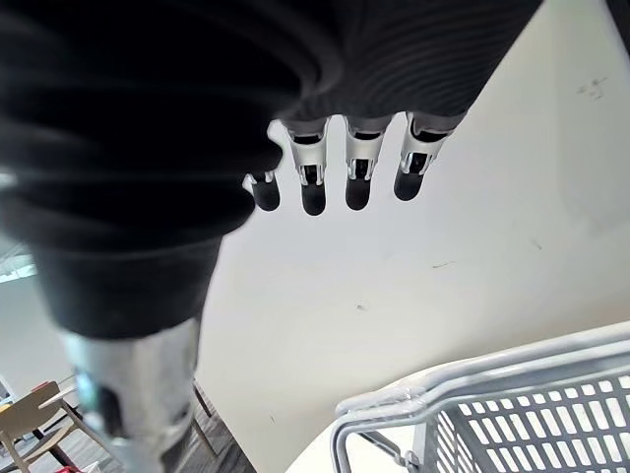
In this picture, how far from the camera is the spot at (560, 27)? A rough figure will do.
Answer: I'd say 41 centimeters.
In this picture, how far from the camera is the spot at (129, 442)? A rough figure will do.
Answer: I'd say 7 centimeters.
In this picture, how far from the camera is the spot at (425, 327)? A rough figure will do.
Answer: I'd say 58 centimeters.
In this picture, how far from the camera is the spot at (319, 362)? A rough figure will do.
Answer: I'd say 66 centimeters.
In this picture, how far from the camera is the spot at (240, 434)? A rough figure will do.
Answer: I'd say 78 centimeters.
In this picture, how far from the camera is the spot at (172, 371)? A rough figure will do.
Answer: I'd say 7 centimeters.
